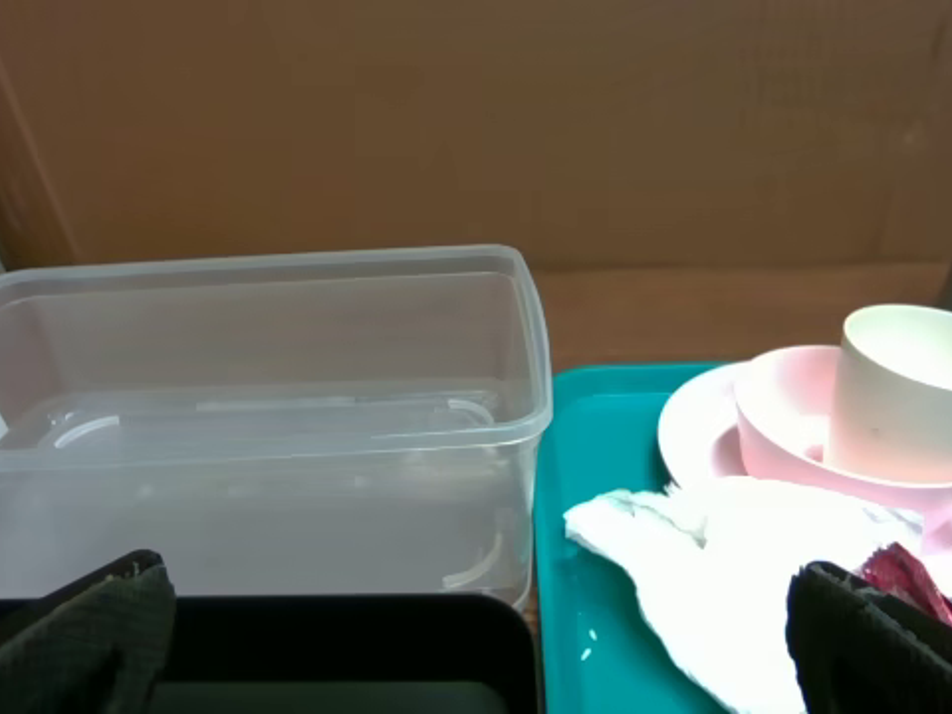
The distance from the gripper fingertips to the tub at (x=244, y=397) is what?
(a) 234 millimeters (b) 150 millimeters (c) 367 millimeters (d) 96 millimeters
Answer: c
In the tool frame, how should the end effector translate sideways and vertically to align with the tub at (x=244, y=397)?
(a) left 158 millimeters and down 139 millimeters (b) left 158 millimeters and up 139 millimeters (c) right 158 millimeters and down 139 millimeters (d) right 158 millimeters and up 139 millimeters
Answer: a
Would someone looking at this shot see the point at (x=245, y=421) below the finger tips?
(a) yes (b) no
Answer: b
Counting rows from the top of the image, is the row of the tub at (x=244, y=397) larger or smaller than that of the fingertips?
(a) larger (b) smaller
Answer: b
